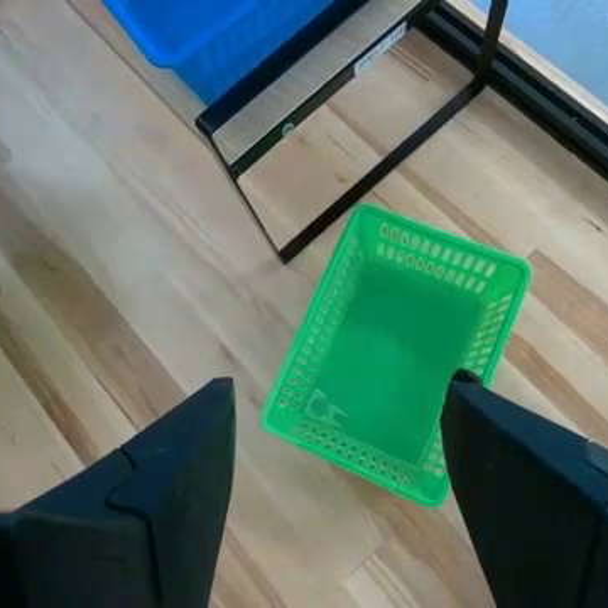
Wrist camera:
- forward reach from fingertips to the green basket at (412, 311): 0.260 meters.
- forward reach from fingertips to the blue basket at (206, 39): 0.133 meters.
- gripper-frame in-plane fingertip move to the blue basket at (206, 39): Left by 0.043 meters, up by 0.077 meters.
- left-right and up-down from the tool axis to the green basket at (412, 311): Right by 0.073 meters, down by 0.082 meters.
